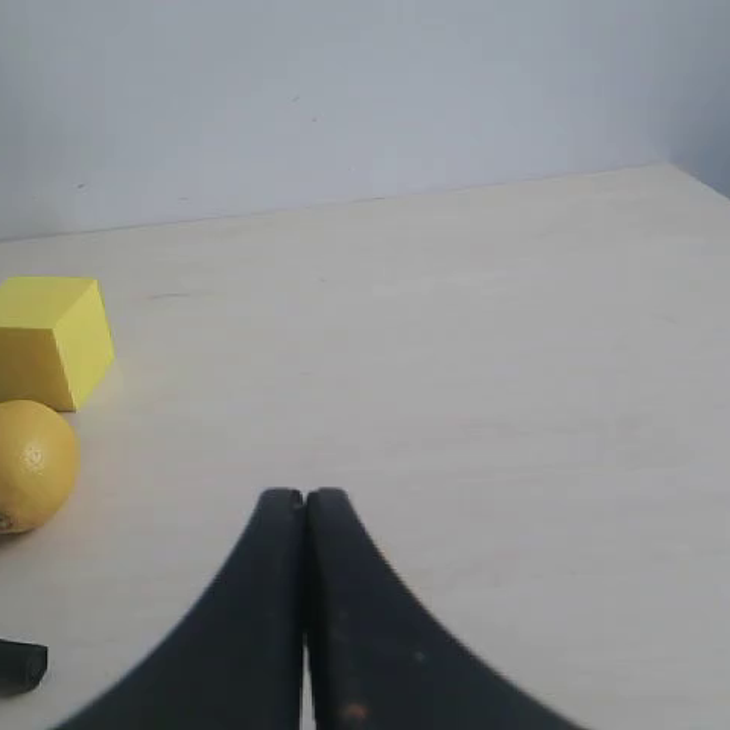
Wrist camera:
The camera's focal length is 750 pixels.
Robot, how far are your fingertips from the lemon (centimetres)? ~25.4cm
Identify whether the yellow cube is left or right of the gripper in the image. Left
